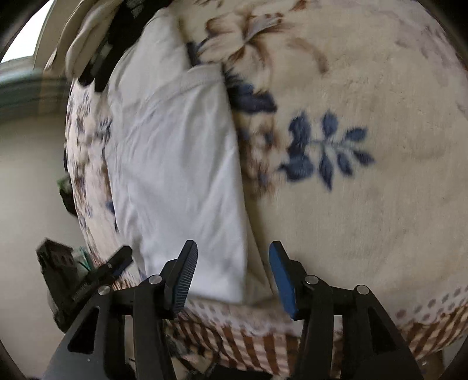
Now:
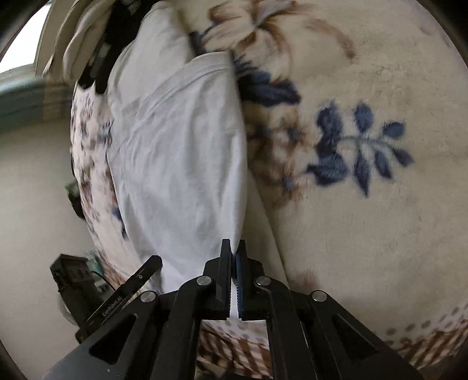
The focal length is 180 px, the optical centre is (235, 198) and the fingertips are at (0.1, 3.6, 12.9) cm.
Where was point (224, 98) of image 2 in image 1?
[217, 103]
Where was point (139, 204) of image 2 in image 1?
[135, 195]
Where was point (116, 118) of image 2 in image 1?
[116, 116]
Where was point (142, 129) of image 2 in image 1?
[141, 127]
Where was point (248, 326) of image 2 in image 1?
[230, 312]
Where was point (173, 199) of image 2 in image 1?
[167, 189]
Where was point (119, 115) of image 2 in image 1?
[119, 114]
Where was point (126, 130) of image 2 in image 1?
[125, 127]
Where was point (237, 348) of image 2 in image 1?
[221, 337]
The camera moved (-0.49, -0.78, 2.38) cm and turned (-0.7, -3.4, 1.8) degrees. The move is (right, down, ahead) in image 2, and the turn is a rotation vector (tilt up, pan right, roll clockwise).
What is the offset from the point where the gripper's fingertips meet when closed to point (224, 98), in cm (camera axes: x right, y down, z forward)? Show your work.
Match in image 1: (217, 103)
Lens distortion: too large to triangulate
Depth by eye ~ 11.6 cm
Right of the camera ~ -0.8 cm
Down from the camera ~ -7.3 cm
Offset = (right, down, depth) - fingertips = (-0.8, -7.3, 11.6) - (0.1, 3.6, 12.9) = (-0.9, -10.9, -1.3) cm
Between the fingers? no
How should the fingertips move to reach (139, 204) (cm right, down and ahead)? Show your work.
Match in image 1: (135, 195)
Lens distortion: too large to triangulate
Depth by eye ~ 18.7 cm
Right of the camera ~ -11.0 cm
Down from the camera ~ 0.7 cm
Offset = (right, down, depth) - fingertips = (-11.0, 0.7, 18.7) - (0.1, 3.6, 12.9) = (-11.1, -2.9, 5.8) cm
Between the fingers? no
